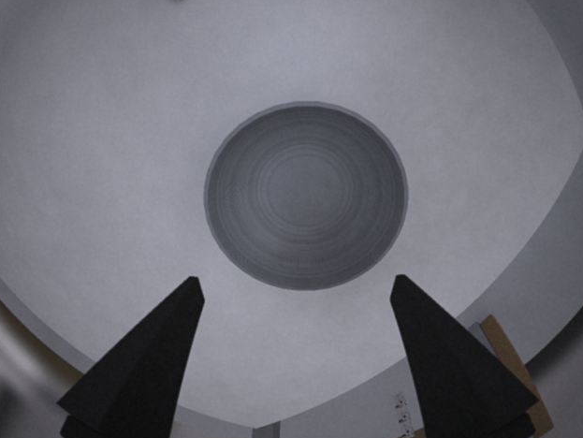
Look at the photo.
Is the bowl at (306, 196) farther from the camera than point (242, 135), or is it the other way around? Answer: bowl at (306, 196)
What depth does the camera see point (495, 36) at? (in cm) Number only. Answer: 12.0
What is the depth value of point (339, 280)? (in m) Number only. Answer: 0.189
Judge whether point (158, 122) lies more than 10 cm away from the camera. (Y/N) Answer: Y
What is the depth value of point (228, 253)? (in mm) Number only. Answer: 178
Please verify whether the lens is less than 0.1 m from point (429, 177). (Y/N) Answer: N
